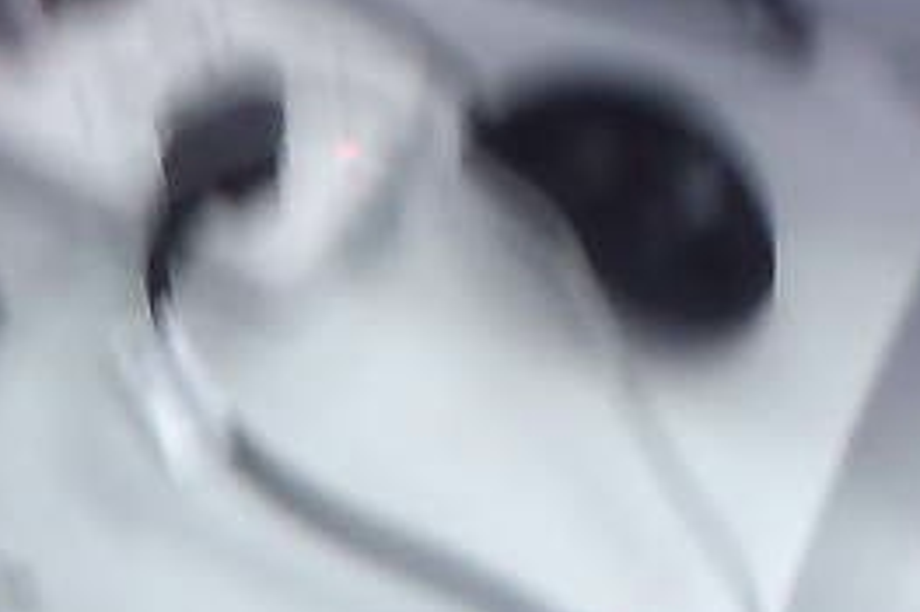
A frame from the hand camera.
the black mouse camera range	18.3in.
